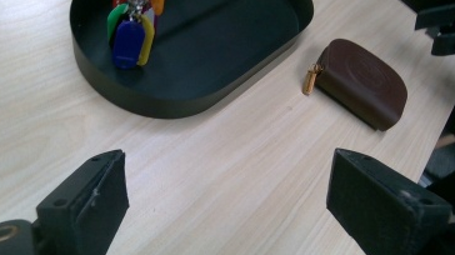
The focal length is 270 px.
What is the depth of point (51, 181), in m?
0.185
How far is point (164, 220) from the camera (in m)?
0.196
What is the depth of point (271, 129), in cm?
26.1
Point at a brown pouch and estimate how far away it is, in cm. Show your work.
Position in the image: (354, 76)
Endpoints: (318, 62), (404, 106)
Size in pixels = sqrt((404 - 318)^2 + (106 - 62)^2) = 97 px
Real size: about 10.5 cm
Depth = focal length * real size / size in pixels = 270 * 10.5 / 97 = 29.2 cm
